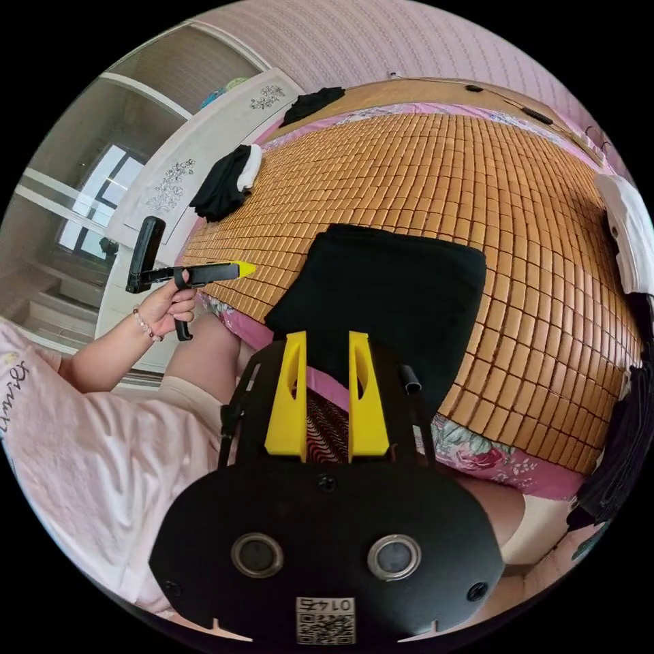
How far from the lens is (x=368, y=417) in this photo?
0.068 meters

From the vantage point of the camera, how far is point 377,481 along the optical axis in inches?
1.72

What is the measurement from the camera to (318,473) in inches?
1.81

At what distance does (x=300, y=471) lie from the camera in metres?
0.046

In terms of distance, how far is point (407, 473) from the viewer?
44 mm

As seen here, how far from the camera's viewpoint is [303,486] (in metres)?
0.043

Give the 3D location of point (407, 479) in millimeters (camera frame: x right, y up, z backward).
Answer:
(23, -42, -43)

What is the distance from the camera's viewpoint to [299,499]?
0.039m

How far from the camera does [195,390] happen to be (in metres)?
0.299

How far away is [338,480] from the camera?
44mm
